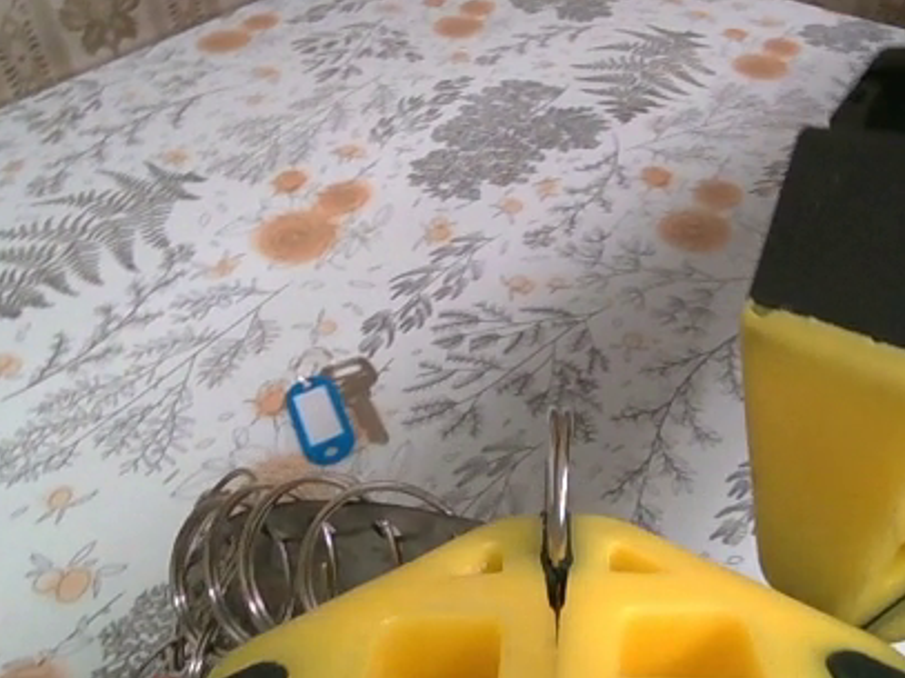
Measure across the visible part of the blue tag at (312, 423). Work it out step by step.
Physical size ≈ 2.2 cm
Opposite edges: (294, 430), (344, 412)
Apparent size = √((344 - 294)² + (430 - 412)²) = 53 px
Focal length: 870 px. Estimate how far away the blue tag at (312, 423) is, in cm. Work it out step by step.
Distance from the camera = focal length × physical size / apparent size = 870 × 2.2 / 53 = 36.1 cm
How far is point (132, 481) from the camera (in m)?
0.35
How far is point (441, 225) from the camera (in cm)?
48.7
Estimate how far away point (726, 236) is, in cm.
48.3
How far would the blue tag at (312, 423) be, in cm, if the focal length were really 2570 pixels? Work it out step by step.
Distance from the camera = focal length × physical size / apparent size = 2570 × 2.2 / 53 = 106.7 cm
